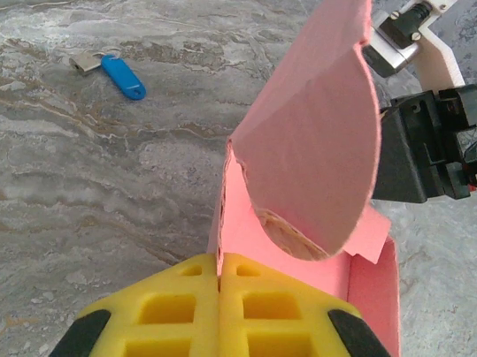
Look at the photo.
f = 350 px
Prompt: Should the hand be moved left or right to match up with the blue tag?
Response: left

Prompt: Going 10cm along the direction the fingers point: short of the blue tag still? (yes/no)
Response: Yes

